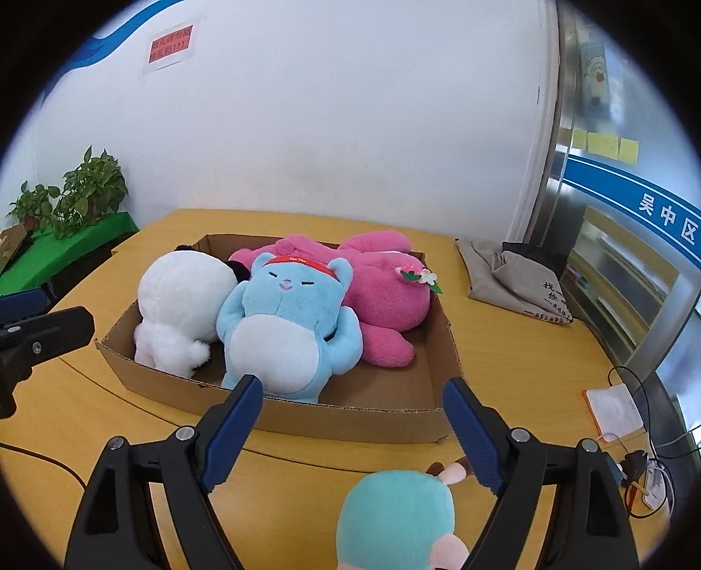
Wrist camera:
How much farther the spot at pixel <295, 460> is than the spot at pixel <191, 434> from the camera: 7 inches.
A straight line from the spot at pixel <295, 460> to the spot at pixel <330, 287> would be 8 inches long.
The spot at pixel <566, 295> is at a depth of 26 inches.
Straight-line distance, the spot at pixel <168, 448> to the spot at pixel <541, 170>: 43 inches.
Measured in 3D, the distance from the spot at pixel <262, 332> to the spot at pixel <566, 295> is 35 inches.
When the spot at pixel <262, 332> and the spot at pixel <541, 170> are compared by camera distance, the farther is the spot at pixel <541, 170>.
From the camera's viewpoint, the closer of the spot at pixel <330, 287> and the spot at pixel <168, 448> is the spot at pixel <168, 448>.
